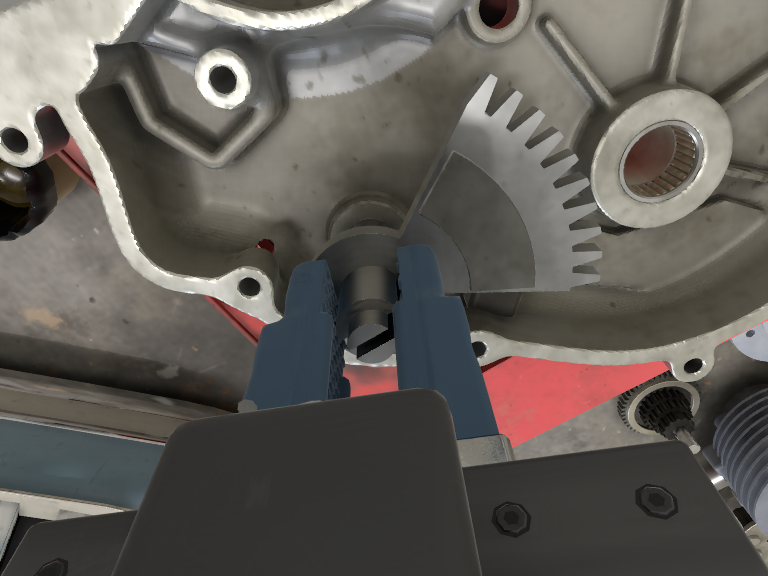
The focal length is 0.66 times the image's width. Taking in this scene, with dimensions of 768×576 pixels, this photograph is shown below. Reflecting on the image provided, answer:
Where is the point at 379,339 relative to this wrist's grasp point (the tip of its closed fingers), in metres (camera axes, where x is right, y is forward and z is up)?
(0.003, -0.016, -0.013)

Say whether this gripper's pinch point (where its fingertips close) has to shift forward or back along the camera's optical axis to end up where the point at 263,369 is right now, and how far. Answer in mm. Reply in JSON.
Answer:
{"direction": "back", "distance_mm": 46}

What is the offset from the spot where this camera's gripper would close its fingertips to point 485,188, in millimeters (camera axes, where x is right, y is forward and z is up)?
(33, -14, 29)

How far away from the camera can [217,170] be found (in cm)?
19.2

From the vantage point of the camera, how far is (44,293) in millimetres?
483

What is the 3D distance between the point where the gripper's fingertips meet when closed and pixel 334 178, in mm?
58

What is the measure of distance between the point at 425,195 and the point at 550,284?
0.050 m

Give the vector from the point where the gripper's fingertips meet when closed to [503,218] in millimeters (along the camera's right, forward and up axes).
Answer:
(39, -9, 21)

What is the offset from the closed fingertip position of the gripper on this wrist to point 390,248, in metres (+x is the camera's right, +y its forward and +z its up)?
(0.006, -0.003, 0.013)

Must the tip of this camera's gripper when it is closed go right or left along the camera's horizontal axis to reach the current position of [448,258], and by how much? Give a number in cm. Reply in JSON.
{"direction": "right", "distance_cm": 2.4}

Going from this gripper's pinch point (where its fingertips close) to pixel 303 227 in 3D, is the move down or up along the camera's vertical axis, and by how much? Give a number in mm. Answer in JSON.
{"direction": "up", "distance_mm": 25}

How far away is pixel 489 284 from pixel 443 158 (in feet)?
0.138

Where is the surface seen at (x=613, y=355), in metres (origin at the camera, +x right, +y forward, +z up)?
(0.086, 0.194, -0.025)

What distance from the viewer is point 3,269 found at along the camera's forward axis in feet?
1.540

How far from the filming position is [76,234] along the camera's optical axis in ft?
1.494

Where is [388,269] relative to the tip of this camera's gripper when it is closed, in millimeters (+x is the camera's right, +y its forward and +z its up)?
(6, 1, 7)

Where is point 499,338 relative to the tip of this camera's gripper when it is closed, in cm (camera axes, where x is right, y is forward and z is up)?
(4.7, 3.0, -1.7)

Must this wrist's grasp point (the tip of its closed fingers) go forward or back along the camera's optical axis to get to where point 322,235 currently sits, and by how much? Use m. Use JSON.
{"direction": "forward", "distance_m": 0.047}

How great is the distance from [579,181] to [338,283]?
77 millimetres

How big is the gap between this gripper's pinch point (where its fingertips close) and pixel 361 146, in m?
0.061
